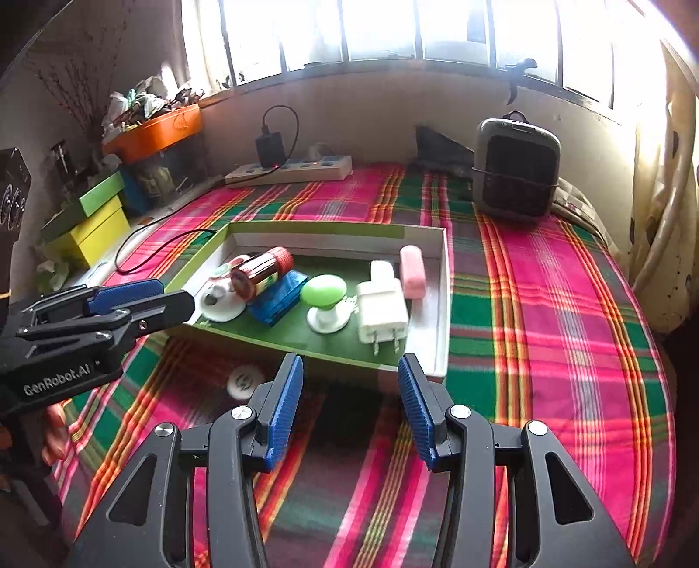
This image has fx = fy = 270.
estimated 3D distance, the blue case near (270, 306) to the pink case near (413, 282): 4.6 inches
